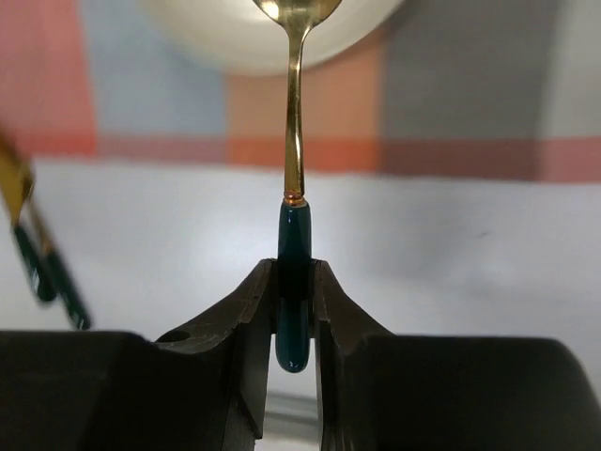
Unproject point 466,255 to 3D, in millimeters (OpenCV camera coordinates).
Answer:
(112, 23, 263)

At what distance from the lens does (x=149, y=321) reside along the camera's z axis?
32.6 centimetres

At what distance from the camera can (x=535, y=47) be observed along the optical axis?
0.211 metres

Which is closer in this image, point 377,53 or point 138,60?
point 377,53

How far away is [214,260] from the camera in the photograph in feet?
0.967

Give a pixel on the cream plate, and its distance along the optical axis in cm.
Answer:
(216, 38), 22.5 cm

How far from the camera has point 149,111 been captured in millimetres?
261

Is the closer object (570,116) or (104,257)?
(570,116)

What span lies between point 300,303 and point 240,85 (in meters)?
0.189

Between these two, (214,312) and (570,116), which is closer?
(214,312)

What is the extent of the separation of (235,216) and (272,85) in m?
0.099

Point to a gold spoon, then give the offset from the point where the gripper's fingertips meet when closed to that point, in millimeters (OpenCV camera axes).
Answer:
(293, 141), offset (0, -48, -17)

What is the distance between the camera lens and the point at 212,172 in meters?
0.273

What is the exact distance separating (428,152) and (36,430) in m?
0.242

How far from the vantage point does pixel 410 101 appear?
231 mm

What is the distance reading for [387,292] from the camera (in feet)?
0.924

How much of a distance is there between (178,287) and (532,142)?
28.2 cm

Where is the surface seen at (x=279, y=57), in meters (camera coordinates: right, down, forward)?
(-0.018, -0.100, 0.223)

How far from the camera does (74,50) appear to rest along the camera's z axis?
0.255 metres
